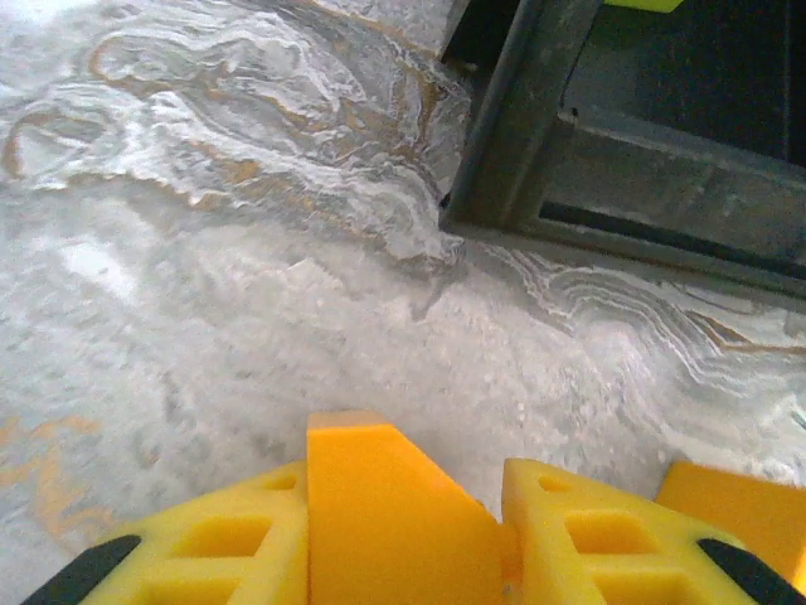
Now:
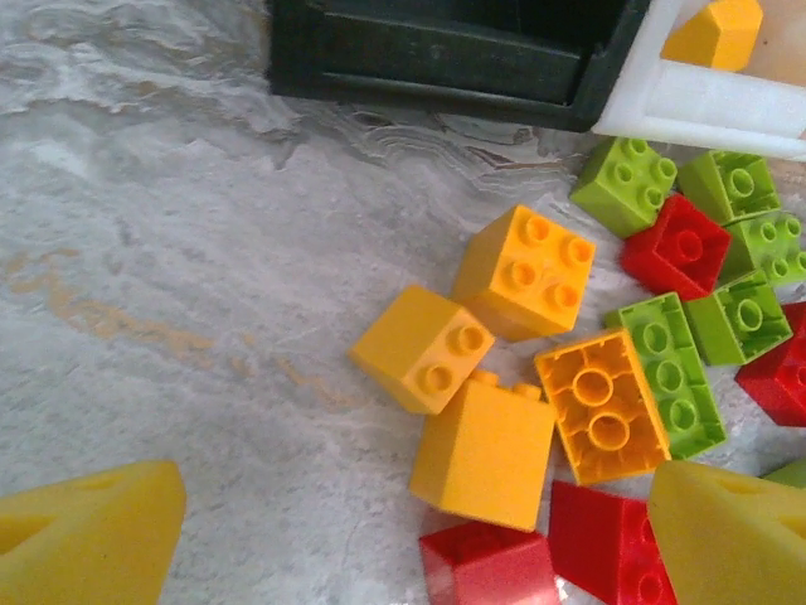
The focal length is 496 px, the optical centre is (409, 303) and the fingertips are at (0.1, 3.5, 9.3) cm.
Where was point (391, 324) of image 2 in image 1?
out of view
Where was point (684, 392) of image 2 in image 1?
out of view
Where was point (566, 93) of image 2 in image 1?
out of view
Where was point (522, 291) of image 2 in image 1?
out of view
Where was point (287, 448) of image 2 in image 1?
out of view
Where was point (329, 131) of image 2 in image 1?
[498, 267]
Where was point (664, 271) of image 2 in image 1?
out of view
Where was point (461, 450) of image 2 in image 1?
out of view
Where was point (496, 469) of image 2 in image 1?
out of view
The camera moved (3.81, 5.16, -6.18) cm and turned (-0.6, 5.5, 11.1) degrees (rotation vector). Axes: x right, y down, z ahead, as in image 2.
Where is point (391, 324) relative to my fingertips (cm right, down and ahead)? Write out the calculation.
In image 1: out of view, so can't triangulate
Depth: about 16.3 cm
Right of the camera = (x - centre x) * depth / focal length = (391 - 409) * 16.3 / 496 = -0.6 cm
Down from the camera = (y - centre y) * depth / focal length = (324 - 303) * 16.3 / 496 = 0.7 cm
From the fingertips = (right, down, depth) - fingertips = (-0.6, 0.7, 16.3) - (0.1, 3.5, 9.3) = (-0.7, -2.8, 7.0) cm
Is that point where the fingertips would close? no
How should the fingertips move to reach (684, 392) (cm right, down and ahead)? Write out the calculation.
In image 1: out of view, so can't triangulate
Depth: about 20.2 cm
Right of the camera = (x - centre x) * depth / focal length = (684 - 409) * 20.2 / 496 = 11.2 cm
Down from the camera = (y - centre y) * depth / focal length = (392 - 303) * 20.2 / 496 = 3.6 cm
From the fingertips = (right, down, depth) - fingertips = (11.2, 3.6, 20.2) - (0.1, 3.5, 9.3) = (11.1, 0.1, 10.9) cm
Is that point where the fingertips would close? no
